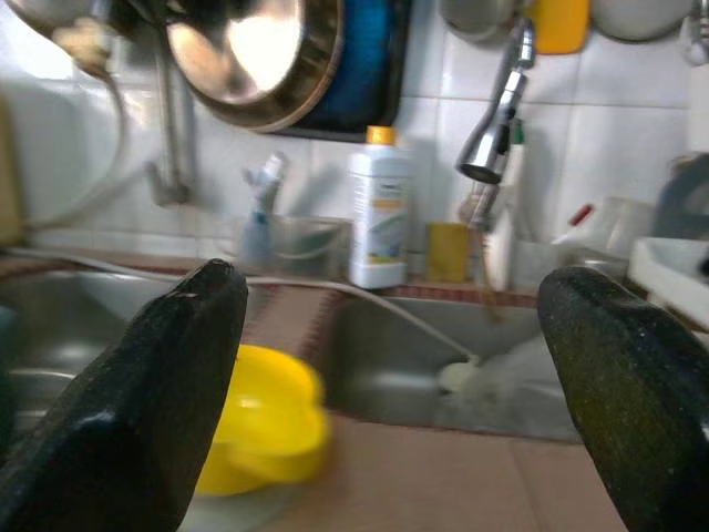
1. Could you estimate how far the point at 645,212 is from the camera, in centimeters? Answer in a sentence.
From where the picture was taken, the point at 645,212 is about 62.3cm away.
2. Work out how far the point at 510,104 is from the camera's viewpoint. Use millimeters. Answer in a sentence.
The camera is separated from the point at 510,104 by 455mm.
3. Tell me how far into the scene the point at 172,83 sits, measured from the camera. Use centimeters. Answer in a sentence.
Relative to the camera, the point at 172,83 sits at a depth of 68.5cm.
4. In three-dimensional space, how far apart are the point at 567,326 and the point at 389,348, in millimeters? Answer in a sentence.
Taking depth into account, the point at 567,326 and the point at 389,348 are 596mm apart.
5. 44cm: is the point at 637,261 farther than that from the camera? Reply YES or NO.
YES
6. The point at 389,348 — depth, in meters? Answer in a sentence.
Looking through the camera, the point at 389,348 is about 0.670m away.
